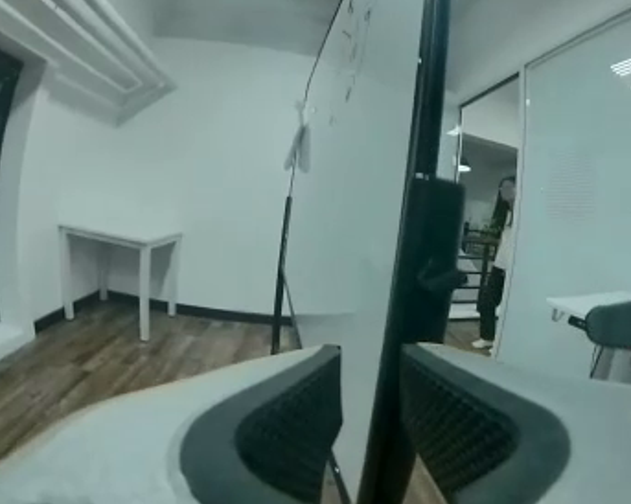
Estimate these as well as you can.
Query: What distance separates pixel (122, 216) from the camera?
1. 8.0 ft
2. 2.7 ft
3. 4.6 ft
Result: 1
Query: Pixel (153, 15) vs pixel (606, 368): is the first one nearer the camera?
1. Yes
2. No
Result: 2
Query: Please report the distance between the lens and pixel (606, 217).
1. 5.4 ft
2. 3.1 ft
Result: 2
Query: Please tell me the depth of pixel (151, 83) as seen from the camera.
1. 7.2 ft
2. 4.1 ft
Result: 1
Query: Would you say pixel (499, 354) sits under 4 ft away from the camera?
1. Yes
2. No
Result: 2
Query: How far from the camera would you say pixel (229, 214) is?
1. 4.0 ft
2. 8.1 ft
Result: 2
Query: If you measured straight from pixel (122, 216) to pixel (606, 217) with a ruler, what would you get?
1. 5.6 ft
2. 11.9 ft
Result: 2
